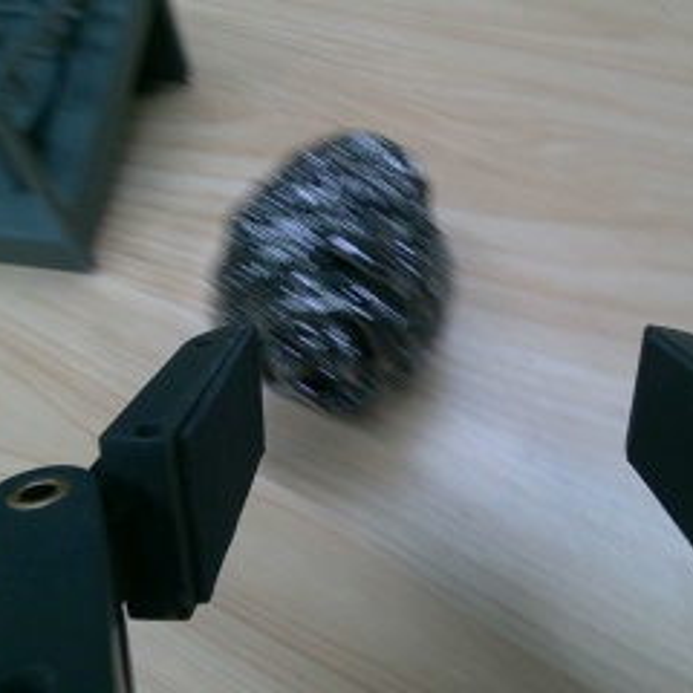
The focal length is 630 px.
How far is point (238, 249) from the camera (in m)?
0.14
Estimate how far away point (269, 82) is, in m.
0.23
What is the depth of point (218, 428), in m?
0.07
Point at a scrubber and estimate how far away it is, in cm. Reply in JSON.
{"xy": [342, 290], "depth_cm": 13.0}
